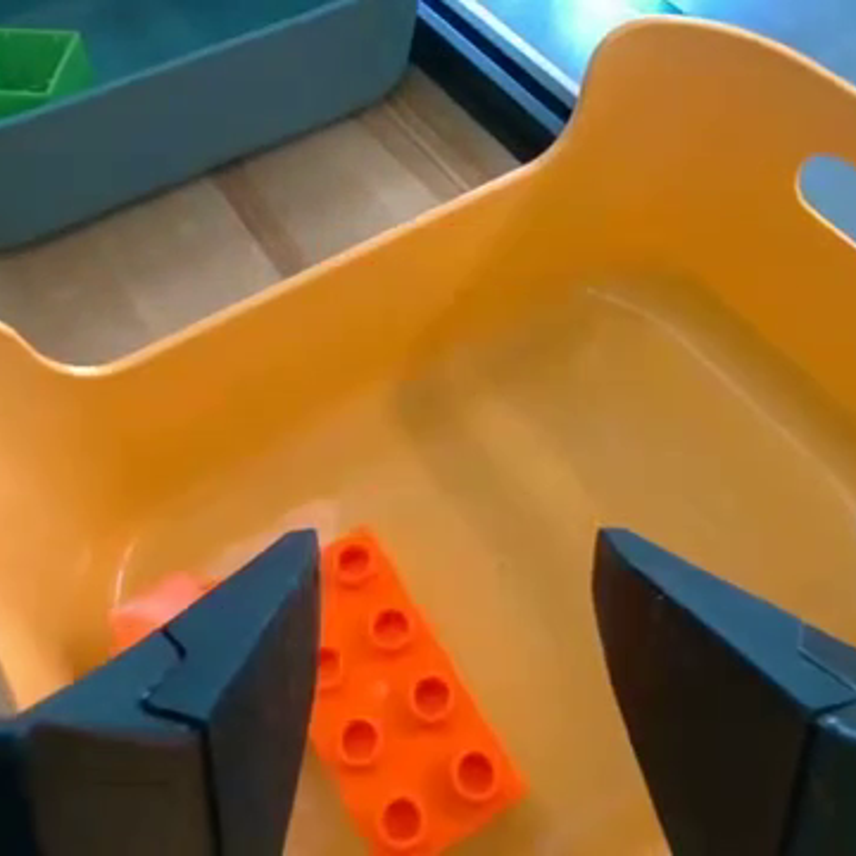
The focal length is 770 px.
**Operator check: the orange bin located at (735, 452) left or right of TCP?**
right

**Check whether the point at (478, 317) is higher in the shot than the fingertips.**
yes

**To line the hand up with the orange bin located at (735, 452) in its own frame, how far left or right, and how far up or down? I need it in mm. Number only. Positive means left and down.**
(-81, +23)

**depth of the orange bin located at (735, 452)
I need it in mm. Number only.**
207

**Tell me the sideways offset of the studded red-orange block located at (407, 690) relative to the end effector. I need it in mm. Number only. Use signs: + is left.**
+8

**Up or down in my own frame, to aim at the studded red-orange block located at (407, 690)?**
down

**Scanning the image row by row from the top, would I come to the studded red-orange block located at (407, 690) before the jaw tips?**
no

